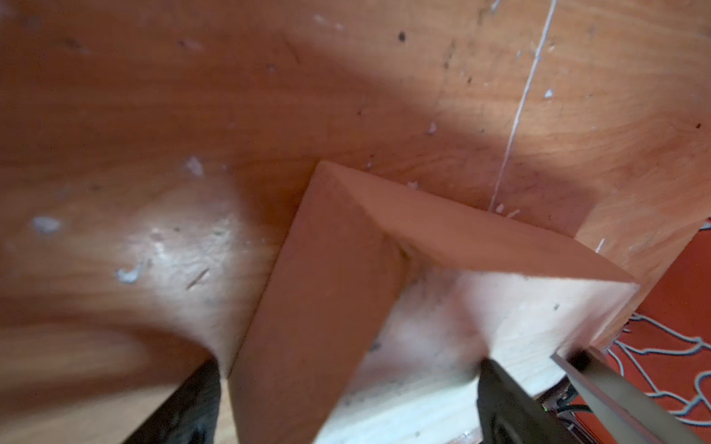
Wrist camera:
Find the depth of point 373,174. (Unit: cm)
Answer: Roughly 7.9 centimetres from the viewpoint.
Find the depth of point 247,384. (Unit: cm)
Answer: Roughly 8.3 centimetres from the viewpoint.
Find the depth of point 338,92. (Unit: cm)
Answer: Roughly 6.2 centimetres from the viewpoint.
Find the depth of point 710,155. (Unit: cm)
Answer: Roughly 23.1 centimetres from the viewpoint.
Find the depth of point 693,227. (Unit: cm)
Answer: Roughly 38.6 centimetres from the viewpoint.
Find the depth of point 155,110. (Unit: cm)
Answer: Roughly 4.8 centimetres from the viewpoint.
